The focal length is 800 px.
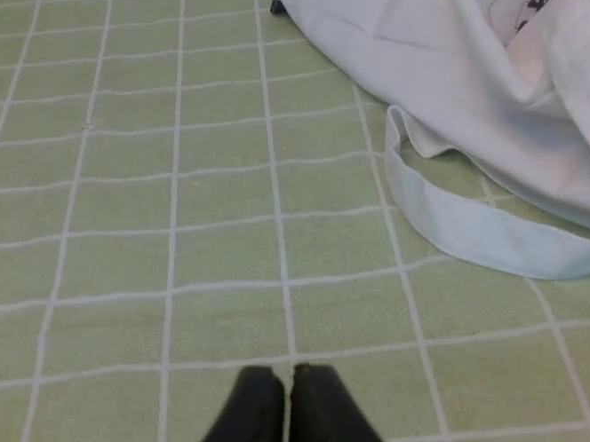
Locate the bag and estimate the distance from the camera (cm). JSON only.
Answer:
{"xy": [498, 74], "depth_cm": 33.8}

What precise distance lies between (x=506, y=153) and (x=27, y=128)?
0.779 feet

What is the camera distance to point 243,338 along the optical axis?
30.3cm

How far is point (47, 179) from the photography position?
1.238 feet

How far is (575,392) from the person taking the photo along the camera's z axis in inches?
11.10

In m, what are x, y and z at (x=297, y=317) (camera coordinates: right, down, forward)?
(0.001, 0.037, 0.310)

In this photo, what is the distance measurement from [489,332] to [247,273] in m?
0.098

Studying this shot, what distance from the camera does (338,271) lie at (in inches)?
12.93

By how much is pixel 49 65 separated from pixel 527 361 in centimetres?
31.1

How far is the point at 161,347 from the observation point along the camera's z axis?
30.0cm

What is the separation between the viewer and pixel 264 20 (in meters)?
0.491

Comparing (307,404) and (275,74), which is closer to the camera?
(307,404)

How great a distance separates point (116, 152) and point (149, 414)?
0.521 feet

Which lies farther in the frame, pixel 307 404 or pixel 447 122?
pixel 447 122

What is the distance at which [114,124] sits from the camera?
0.411 metres

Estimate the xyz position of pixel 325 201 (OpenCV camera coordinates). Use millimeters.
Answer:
(14, -9, 362)

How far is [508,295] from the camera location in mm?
316

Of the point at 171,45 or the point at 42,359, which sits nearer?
the point at 42,359
